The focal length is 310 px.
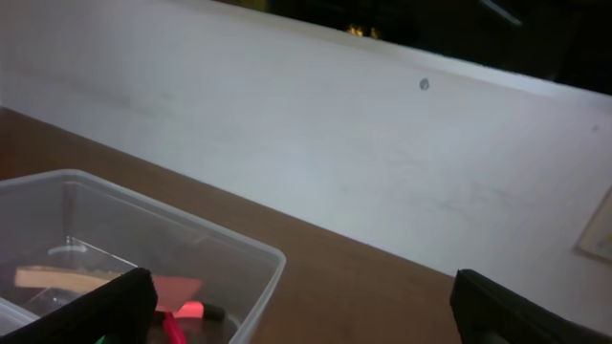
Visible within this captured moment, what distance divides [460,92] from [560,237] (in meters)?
0.32

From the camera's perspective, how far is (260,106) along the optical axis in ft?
2.16

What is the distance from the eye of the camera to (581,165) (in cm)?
52.1

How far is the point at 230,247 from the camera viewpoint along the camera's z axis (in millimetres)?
367

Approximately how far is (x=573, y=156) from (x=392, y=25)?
0.39 m

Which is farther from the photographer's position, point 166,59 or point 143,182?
point 166,59

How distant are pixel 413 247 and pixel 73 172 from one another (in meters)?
0.60

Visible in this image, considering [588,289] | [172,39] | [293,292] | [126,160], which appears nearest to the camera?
[293,292]

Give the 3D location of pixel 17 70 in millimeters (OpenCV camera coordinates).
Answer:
(-745, -263, 803)

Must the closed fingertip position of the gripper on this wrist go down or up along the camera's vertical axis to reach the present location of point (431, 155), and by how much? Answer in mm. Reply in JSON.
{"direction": "up", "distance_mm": 64}

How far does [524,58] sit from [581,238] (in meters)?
0.33

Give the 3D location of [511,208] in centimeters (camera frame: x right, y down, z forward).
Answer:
(38.3, 7.0, 56.8)

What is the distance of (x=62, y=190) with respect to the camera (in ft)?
1.31

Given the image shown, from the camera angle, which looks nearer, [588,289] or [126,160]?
[588,289]

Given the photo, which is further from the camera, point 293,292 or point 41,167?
point 41,167

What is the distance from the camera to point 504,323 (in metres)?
0.07

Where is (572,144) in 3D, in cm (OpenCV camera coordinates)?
(45.4, -4.4, 51.9)

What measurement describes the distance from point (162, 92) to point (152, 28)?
0.14m

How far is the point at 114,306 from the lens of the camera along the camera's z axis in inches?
2.94

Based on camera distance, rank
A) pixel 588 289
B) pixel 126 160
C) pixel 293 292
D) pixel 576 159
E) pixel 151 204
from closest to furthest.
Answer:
pixel 151 204, pixel 293 292, pixel 576 159, pixel 588 289, pixel 126 160

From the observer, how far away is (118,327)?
0.08 meters

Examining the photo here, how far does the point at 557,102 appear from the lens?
1.681 feet

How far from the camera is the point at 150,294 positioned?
92 millimetres

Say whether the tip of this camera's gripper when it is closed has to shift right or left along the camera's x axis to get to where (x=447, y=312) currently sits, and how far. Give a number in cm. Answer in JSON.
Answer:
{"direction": "right", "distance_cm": 23.4}

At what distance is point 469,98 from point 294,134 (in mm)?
336

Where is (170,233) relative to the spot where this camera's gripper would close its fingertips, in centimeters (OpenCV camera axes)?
(-16.6, 4.4, 29.3)

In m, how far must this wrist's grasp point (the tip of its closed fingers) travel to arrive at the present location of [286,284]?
0.40
